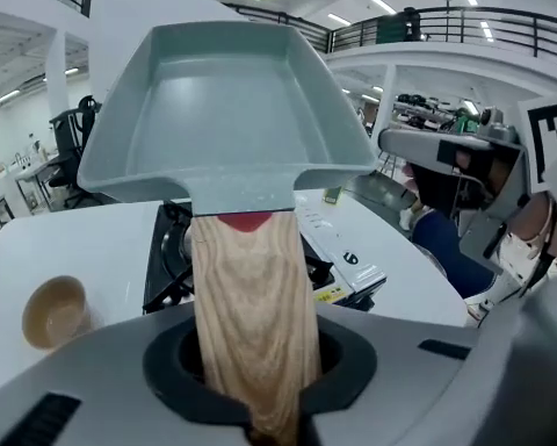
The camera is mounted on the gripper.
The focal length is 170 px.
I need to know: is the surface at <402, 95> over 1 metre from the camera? yes
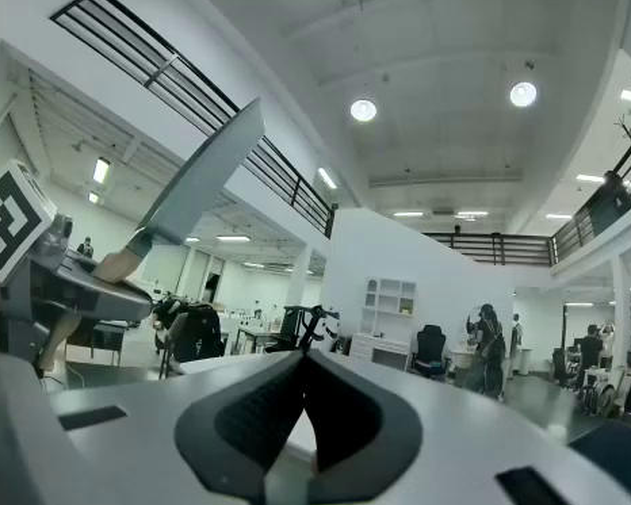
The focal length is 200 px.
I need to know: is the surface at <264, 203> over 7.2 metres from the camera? no
